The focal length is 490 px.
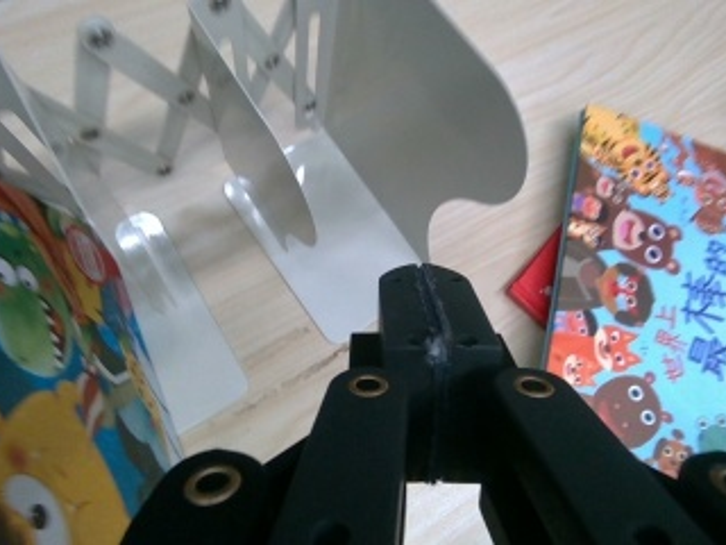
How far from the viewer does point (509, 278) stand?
350mm

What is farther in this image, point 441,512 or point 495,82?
point 441,512

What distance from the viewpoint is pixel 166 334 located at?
0.306 m

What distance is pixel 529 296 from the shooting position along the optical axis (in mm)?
337

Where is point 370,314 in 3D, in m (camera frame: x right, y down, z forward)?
(0.006, 0.028, 0.328)

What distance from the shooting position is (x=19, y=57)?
0.347 meters

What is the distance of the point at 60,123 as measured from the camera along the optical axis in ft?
0.721

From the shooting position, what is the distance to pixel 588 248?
1.086ft

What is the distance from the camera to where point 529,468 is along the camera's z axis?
2.37 inches

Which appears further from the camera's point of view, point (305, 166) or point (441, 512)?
point (305, 166)

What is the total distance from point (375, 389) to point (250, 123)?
6.34 inches

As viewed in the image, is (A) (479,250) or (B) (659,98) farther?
(B) (659,98)

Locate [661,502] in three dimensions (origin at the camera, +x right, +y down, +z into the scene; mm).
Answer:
(31, 24, 49)

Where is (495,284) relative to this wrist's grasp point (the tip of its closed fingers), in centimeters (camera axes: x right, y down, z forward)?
(8.2, 0.1, 23.4)

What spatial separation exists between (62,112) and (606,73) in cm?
40.9

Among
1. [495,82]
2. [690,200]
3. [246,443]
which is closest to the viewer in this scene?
[495,82]

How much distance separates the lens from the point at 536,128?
390 mm

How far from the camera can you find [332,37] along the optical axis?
26.7 centimetres

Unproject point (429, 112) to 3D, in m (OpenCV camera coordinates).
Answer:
(0.032, -0.076, 0.234)

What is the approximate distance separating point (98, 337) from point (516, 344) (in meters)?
0.253

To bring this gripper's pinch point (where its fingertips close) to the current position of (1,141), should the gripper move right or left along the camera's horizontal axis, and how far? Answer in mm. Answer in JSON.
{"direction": "left", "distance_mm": 164}

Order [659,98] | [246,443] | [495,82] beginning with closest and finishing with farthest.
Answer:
1. [495,82]
2. [246,443]
3. [659,98]

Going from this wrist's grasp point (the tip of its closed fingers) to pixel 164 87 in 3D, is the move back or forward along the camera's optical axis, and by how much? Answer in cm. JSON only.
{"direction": "forward", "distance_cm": 11.9}

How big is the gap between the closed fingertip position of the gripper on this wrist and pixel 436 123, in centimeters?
14.7

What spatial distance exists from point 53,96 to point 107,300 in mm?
174

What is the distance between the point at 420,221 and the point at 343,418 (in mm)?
254

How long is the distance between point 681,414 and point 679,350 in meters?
0.041
